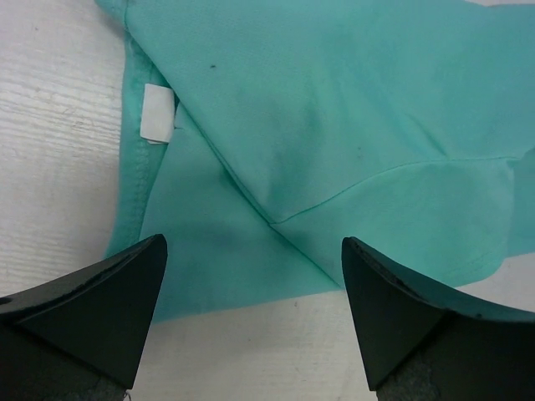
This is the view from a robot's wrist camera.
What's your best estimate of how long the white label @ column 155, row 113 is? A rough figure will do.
1in

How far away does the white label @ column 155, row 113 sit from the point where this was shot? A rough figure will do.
6in

